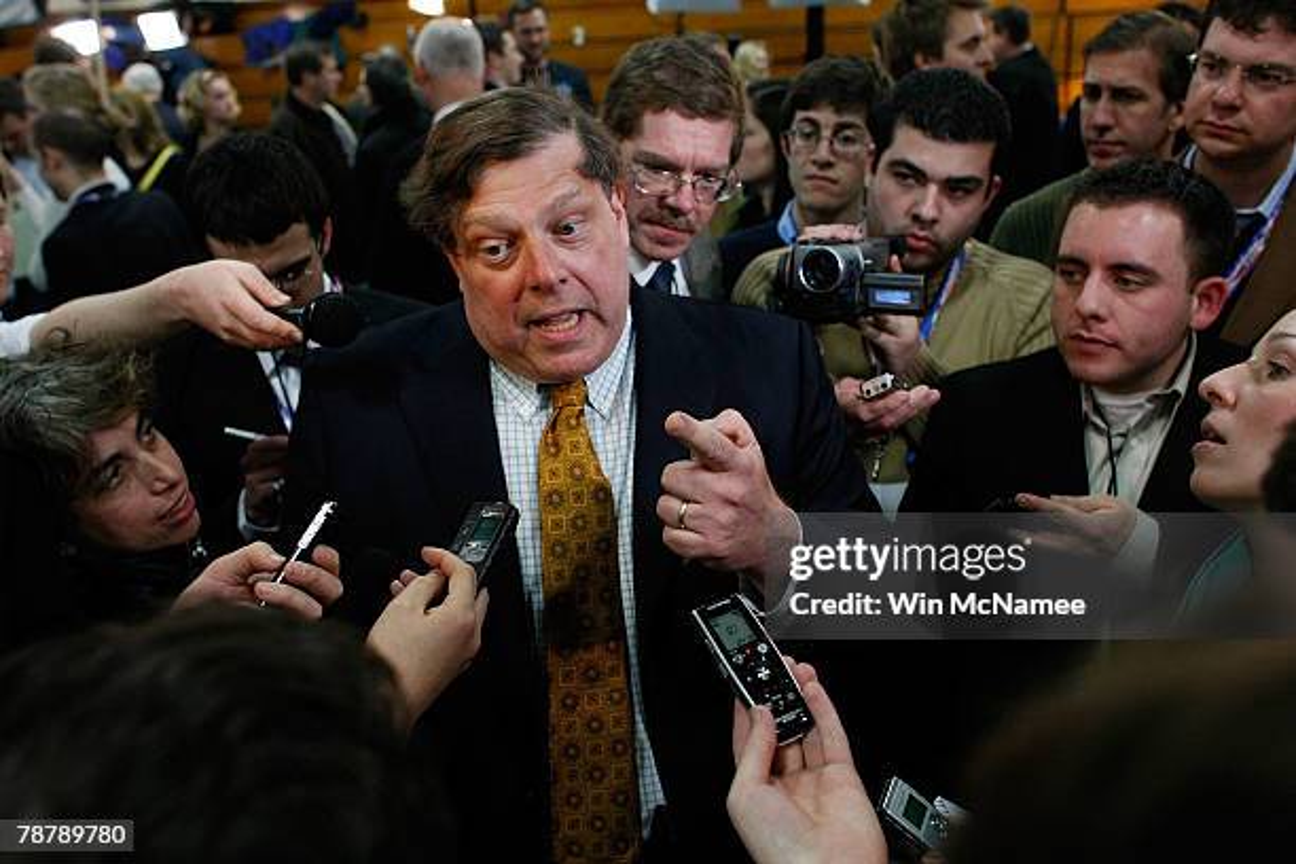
object width the dark suit jacket at (450, 460): 1.8 ft
the black-framed eyeglasses at (680, 181) long side: 0.4 ft
deeper of the dark suit jacket at (450, 460) and the black-framed eyeglasses at (680, 181): the black-framed eyeglasses
